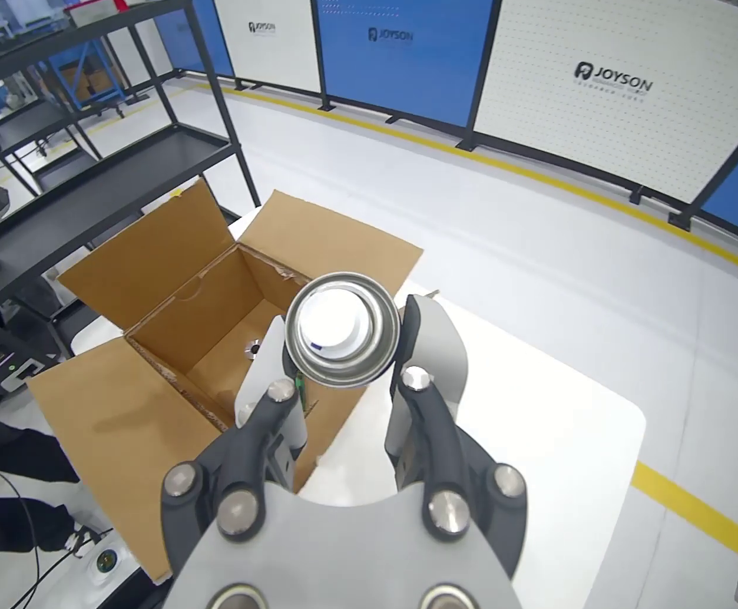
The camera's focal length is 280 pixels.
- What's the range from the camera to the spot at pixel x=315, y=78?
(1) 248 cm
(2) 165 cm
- (1) 248 cm
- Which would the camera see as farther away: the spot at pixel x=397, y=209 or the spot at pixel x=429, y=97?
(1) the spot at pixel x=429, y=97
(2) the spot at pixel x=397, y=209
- (1) the spot at pixel x=429, y=97
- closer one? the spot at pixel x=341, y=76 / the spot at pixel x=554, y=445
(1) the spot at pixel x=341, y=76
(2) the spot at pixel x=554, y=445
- (2) the spot at pixel x=554, y=445
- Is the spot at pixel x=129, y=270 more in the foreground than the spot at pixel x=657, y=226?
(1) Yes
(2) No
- (1) Yes
